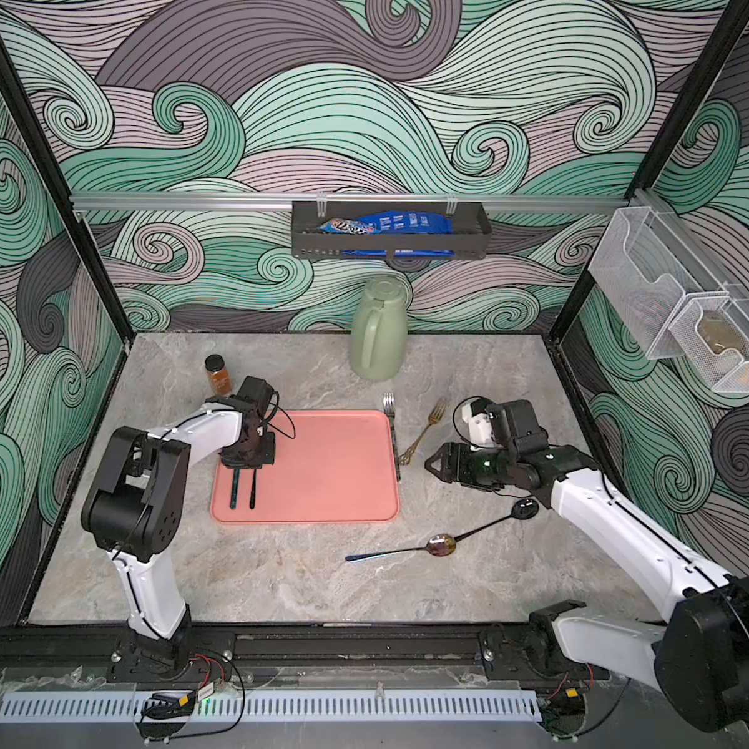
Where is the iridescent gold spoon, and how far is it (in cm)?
(440, 545), 84.9 cm
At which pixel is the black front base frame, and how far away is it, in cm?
(213, 646), 75.2 cm
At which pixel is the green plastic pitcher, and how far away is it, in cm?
(377, 347), 102.8 cm
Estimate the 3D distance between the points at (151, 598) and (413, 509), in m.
0.527
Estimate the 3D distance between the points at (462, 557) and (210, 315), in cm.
85.5
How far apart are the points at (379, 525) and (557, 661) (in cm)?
35.3
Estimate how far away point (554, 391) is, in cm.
111.8
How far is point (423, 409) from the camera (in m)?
1.080
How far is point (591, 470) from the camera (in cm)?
57.6
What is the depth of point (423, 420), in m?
1.066
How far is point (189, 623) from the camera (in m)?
0.683
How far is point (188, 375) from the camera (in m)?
1.145
